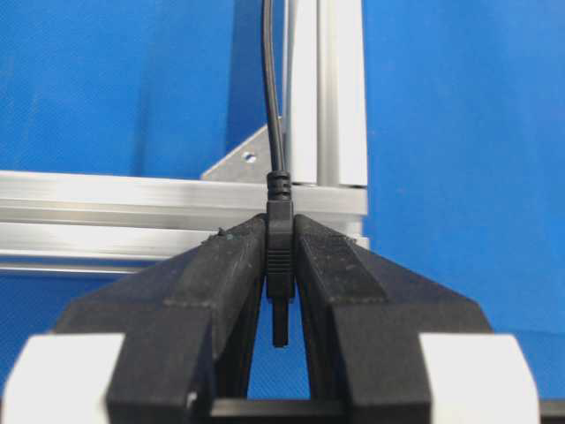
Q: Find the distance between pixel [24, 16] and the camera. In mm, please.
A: Pixel [24, 16] sits about 247mm away.
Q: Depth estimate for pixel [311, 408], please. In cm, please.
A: Pixel [311, 408] sits about 6.8cm away.
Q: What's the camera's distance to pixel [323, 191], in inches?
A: 7.7in from the camera.
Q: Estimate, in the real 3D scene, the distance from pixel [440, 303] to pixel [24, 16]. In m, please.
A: Roughly 0.238m.
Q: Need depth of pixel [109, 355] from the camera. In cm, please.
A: 6.6cm or so.
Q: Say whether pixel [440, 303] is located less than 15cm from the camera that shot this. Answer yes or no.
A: Yes
